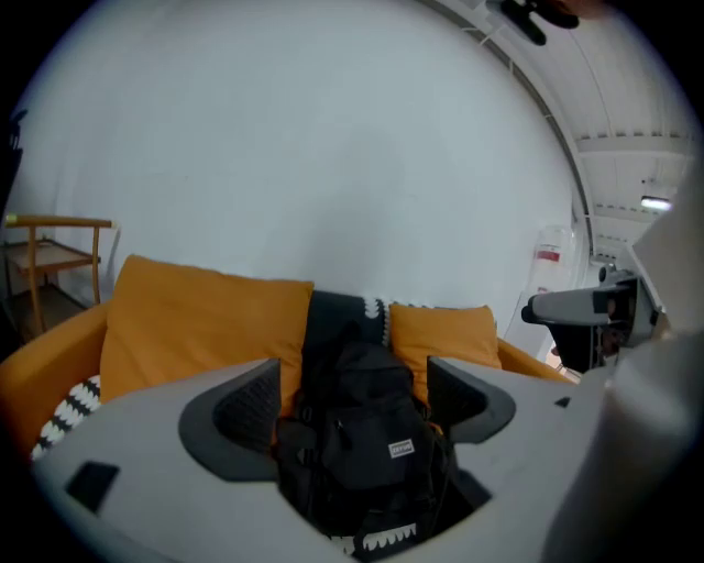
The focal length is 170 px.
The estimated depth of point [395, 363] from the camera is three hundred fifty-eight millimetres.
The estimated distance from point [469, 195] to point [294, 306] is seven hundred fifty-nine millimetres.
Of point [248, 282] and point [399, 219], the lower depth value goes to point [248, 282].
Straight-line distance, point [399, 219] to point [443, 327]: three hundred fifty-four millimetres.
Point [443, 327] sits four hundred thirty-three millimetres from the camera.
